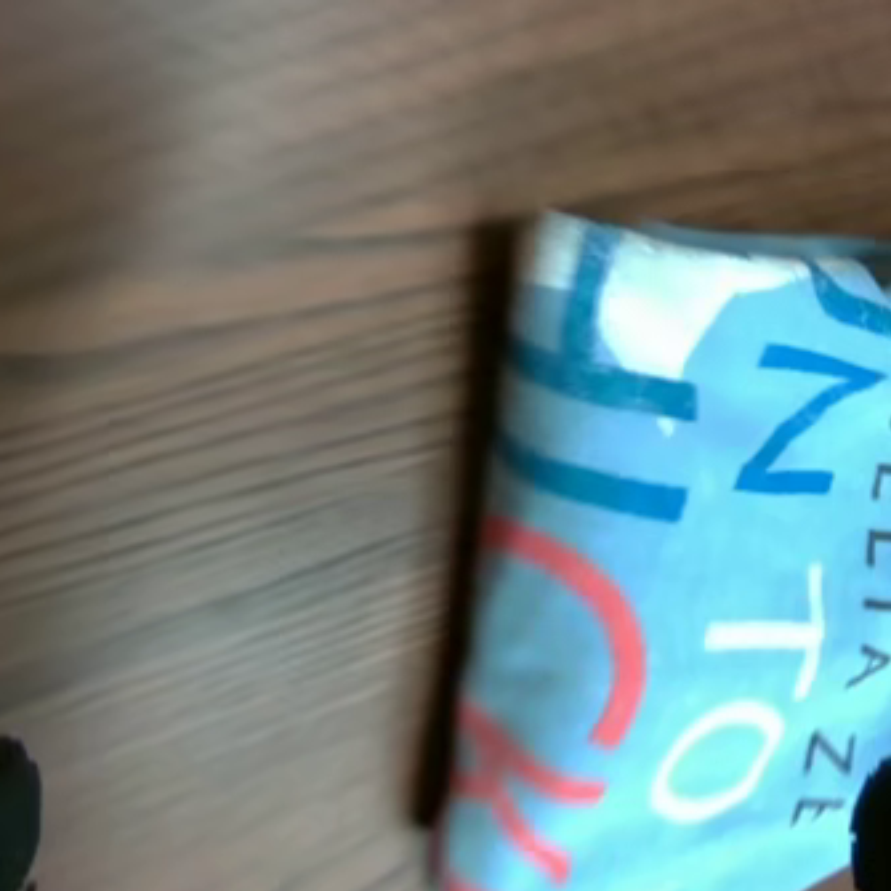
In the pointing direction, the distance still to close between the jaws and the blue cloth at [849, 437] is 9.9cm.
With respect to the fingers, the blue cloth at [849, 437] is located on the right.
